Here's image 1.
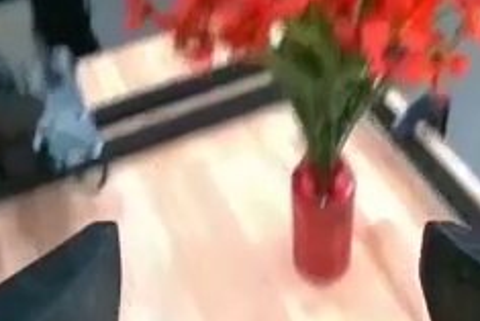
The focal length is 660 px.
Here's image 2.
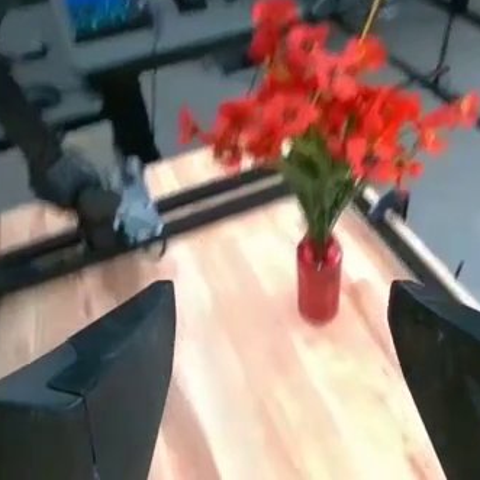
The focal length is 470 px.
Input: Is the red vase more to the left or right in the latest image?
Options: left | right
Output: right
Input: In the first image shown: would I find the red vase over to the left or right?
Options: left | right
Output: right
